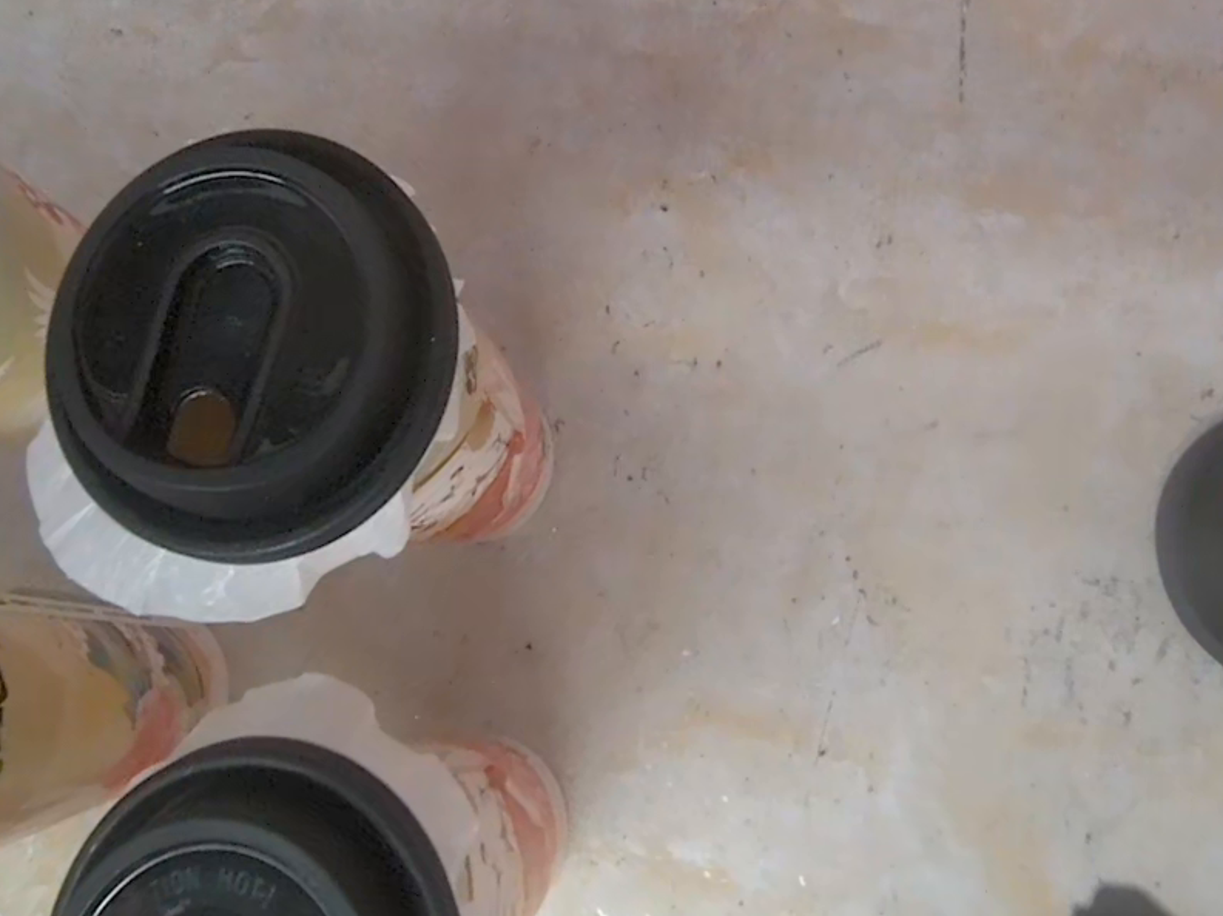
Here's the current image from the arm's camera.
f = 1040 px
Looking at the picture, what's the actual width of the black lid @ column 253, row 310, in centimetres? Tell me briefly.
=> The span of the black lid @ column 253, row 310 from edge to edge is 8.3 centimetres.
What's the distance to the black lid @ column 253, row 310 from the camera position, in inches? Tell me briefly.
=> In this image, the depth of the black lid @ column 253, row 310 is roughly 8.6 inches.
